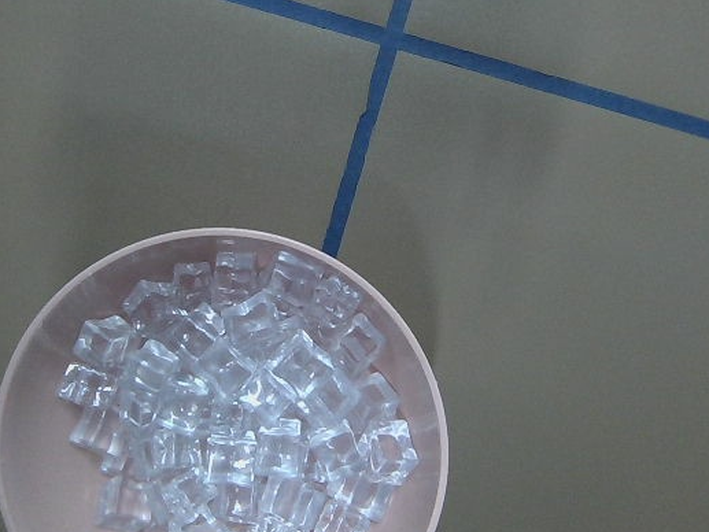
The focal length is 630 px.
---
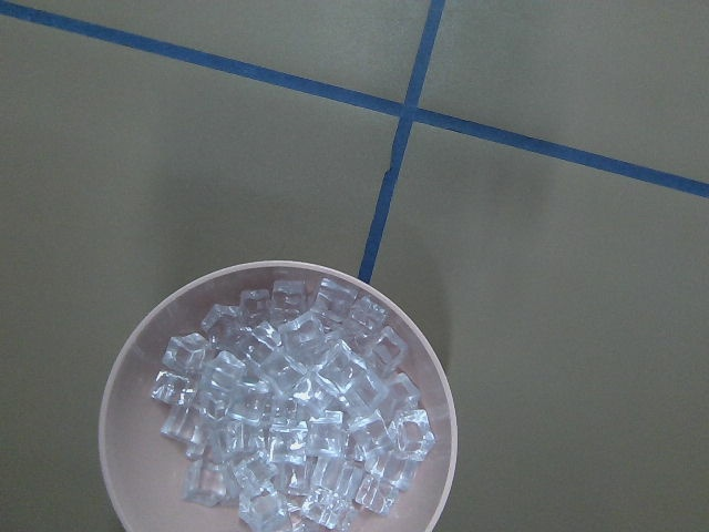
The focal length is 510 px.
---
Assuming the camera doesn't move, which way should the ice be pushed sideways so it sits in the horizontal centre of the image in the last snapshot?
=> Right.
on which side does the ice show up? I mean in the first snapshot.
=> Left.
